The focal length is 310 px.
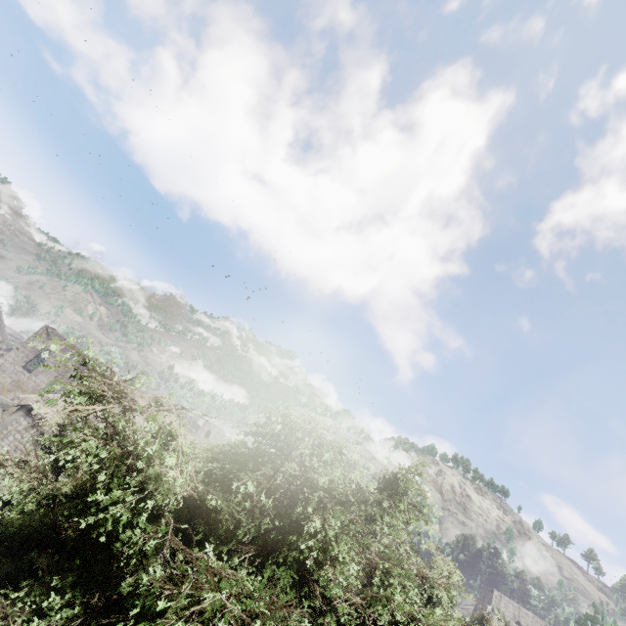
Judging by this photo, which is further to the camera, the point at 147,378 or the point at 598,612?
the point at 598,612

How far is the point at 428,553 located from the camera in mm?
75750

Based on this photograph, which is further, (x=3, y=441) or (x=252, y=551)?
(x=3, y=441)

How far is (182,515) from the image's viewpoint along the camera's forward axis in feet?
18.3

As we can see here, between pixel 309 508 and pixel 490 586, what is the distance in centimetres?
8783

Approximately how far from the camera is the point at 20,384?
94.2 ft

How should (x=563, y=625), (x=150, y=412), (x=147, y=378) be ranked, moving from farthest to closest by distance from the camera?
(x=563, y=625)
(x=147, y=378)
(x=150, y=412)

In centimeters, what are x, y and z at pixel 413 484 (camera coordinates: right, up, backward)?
(151, -259, -472)

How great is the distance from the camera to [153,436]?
6449 mm

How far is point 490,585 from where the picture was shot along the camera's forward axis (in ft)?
210

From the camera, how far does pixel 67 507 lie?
21.0ft

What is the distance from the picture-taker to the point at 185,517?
18.3 feet

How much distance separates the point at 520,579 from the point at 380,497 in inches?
4073

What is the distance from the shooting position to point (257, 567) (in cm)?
443

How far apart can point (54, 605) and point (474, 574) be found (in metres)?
88.6

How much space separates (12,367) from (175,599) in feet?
124

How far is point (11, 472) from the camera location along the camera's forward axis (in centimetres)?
736

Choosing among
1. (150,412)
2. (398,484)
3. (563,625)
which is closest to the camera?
(150,412)

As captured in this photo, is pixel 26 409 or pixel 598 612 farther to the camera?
pixel 598 612

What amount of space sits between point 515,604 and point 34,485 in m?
52.6

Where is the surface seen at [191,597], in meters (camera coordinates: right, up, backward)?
(-1.37, -3.19, -3.51)

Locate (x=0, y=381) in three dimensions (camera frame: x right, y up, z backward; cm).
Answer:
(-2888, -637, -2892)

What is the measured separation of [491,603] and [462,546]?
40.5 m
